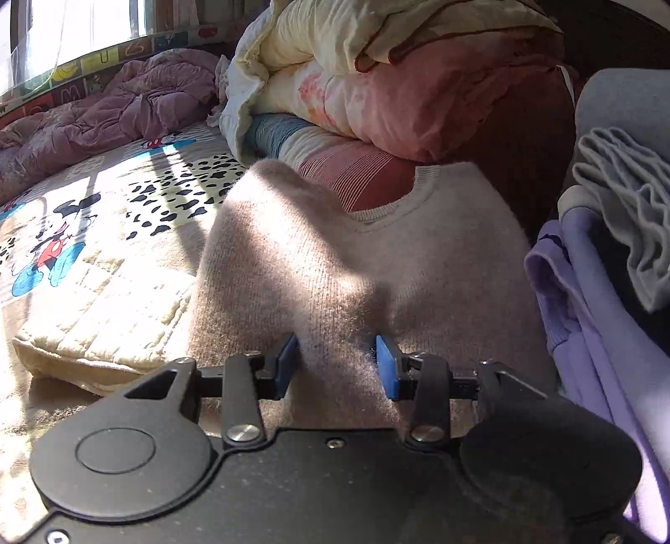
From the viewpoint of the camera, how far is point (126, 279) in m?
0.290

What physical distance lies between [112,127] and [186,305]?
3.344 ft

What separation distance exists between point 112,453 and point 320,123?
49.4 cm

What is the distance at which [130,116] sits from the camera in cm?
83.4

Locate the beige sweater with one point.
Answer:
(368, 268)

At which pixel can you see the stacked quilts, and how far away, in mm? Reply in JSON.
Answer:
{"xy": [377, 83], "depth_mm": 308}

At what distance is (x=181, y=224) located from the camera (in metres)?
0.448

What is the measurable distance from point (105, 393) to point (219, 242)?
0.207 metres

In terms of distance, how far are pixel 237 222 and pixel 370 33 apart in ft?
0.912

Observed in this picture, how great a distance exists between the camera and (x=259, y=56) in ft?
1.672

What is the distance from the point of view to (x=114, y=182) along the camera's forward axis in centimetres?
59.6

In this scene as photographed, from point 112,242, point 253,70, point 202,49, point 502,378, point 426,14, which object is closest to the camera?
point 502,378

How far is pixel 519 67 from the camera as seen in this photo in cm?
29.6

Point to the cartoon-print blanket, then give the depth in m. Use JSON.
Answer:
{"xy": [88, 234], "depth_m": 0.432}

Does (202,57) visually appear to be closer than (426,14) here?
No

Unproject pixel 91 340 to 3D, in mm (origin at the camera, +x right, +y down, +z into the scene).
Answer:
(-243, 70, 234)

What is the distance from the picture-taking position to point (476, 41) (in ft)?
0.937

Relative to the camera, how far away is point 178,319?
258mm

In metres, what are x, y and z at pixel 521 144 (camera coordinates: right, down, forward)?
(0.221, -0.151, 0.305)

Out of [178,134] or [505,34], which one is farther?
[178,134]
